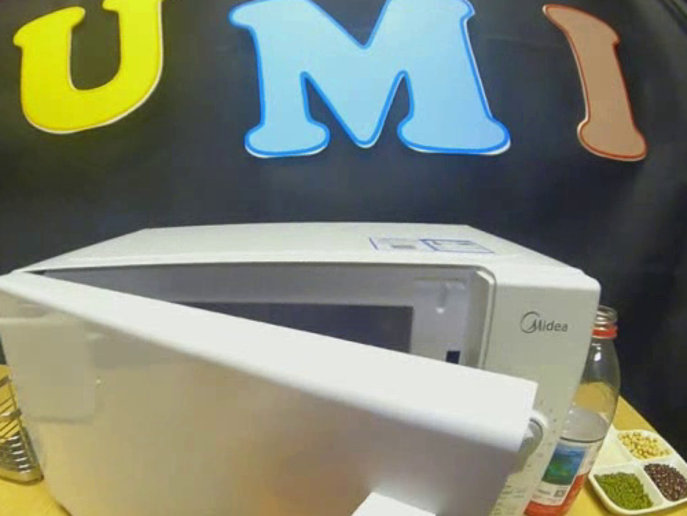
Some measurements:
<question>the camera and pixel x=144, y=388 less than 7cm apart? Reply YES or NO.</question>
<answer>NO</answer>
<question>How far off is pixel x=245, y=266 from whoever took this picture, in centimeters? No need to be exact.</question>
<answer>Roughly 26cm</answer>
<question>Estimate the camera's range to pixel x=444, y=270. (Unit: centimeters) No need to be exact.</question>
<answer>Roughly 26cm</answer>
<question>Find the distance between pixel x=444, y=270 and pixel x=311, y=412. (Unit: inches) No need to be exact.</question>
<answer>Roughly 7in</answer>
